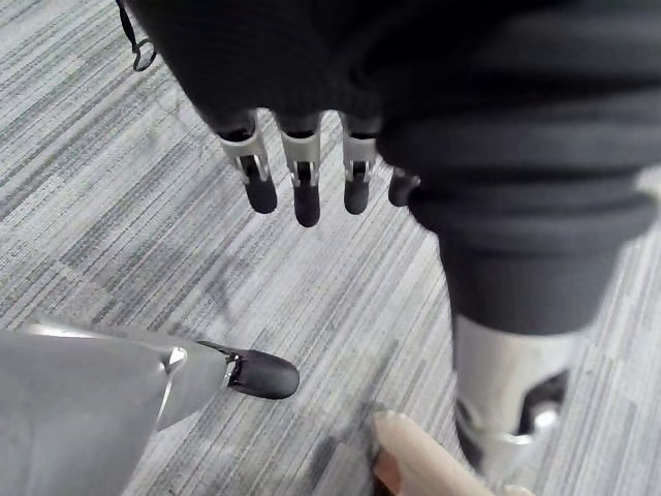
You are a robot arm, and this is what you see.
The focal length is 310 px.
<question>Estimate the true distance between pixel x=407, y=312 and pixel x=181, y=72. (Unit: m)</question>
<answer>0.597 meters</answer>
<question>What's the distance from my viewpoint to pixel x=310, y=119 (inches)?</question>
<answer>3.6 inches</answer>
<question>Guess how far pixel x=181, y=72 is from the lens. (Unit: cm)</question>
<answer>6.9 centimeters</answer>
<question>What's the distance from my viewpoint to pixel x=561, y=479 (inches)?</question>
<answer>25.4 inches</answer>
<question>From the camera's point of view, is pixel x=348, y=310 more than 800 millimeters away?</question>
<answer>No</answer>
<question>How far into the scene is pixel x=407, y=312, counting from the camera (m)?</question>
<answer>0.621 meters</answer>
